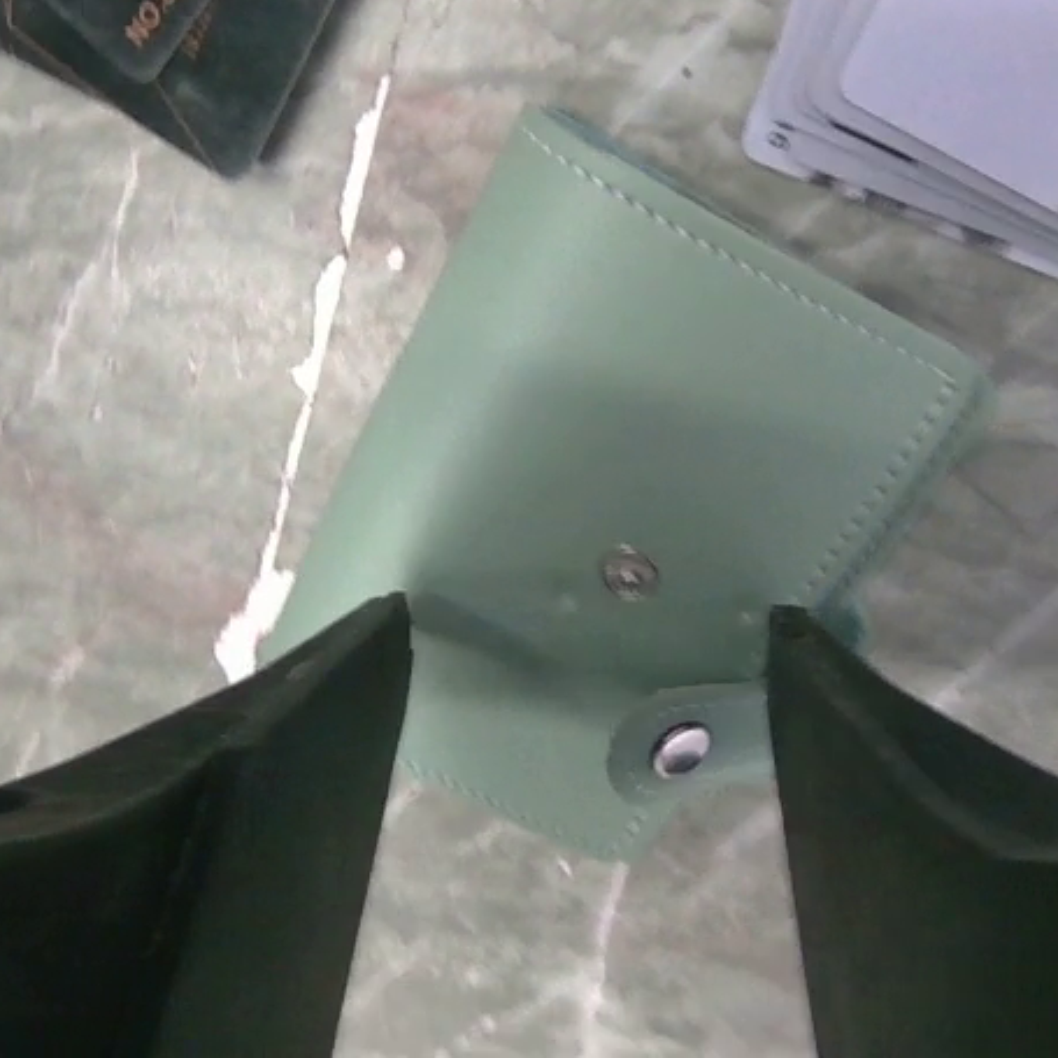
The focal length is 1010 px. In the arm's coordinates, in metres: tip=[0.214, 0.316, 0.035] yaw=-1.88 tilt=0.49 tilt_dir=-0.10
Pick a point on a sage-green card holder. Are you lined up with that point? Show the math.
Sage-green card holder: pixel (666, 429)
Where the gripper would land: (581, 621)
Gap right in the picture ~ 0.011 m
Gap up in the picture ~ 0.030 m
Picture right, in the arm's axes = (cos(yaw), sin(yaw)) = (cos(-1.88), sin(-1.88)) = (-0.304, -0.953)
Picture up, in the arm's axes = (-sin(yaw), cos(yaw)) = (0.953, -0.304)
Move = gap right * picture right + gap up * picture up = 0.011 * (-0.304, -0.953) + 0.030 * (0.953, -0.304) = (0.025, -0.020) m
Goal = tip + move = (0.214, 0.316) + (0.025, -0.020) = (0.239, 0.296) m
Length of the move = sqrt(0.025**2 + (-0.020)**2) = 0.032 m
Lined up (within 0.02 m)? 0.032 >= 0.02, so no
